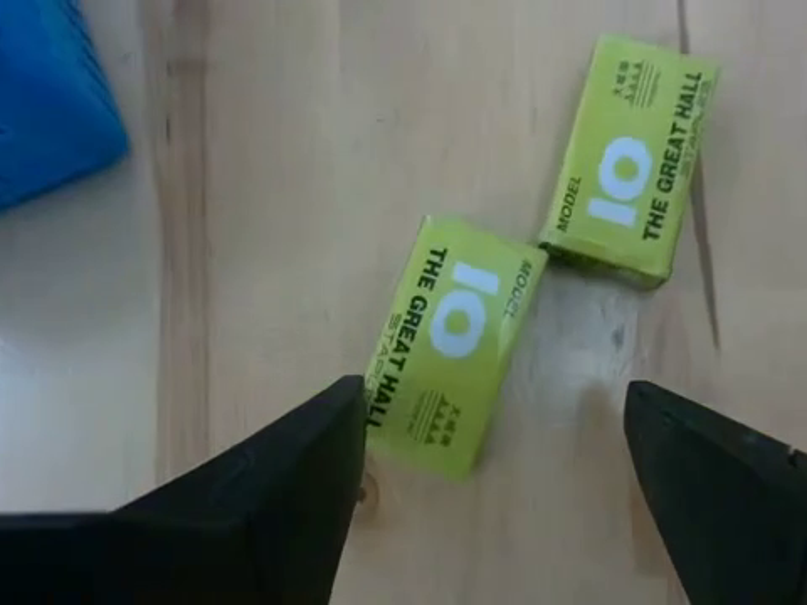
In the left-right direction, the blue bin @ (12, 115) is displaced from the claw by 3.4 inches left.
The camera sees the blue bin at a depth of 3.7 inches.
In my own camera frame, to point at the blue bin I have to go up.
